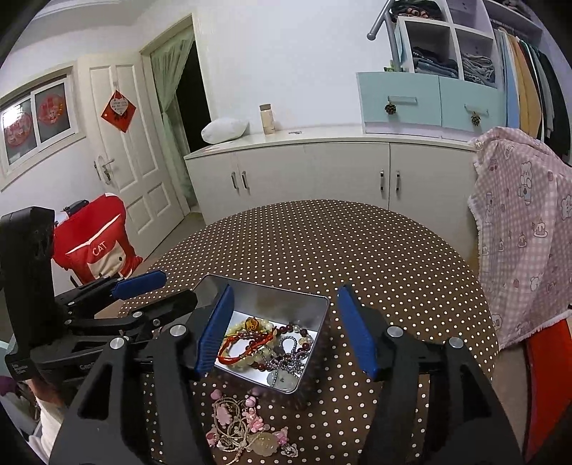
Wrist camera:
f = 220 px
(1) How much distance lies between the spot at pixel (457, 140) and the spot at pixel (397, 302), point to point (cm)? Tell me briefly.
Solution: Just about 90.2 centimeters.
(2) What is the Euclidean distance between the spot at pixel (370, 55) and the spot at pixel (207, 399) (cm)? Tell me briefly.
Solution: That's roughly 147.1 centimeters.
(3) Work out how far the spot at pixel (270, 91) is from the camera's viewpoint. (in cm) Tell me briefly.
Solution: It's roughly 122.2 centimeters from the lens.
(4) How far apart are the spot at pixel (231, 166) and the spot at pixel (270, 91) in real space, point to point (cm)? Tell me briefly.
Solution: It's about 61.0 centimeters.
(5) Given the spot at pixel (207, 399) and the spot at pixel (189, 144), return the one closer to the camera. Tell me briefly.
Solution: The spot at pixel (207, 399) sits closer.
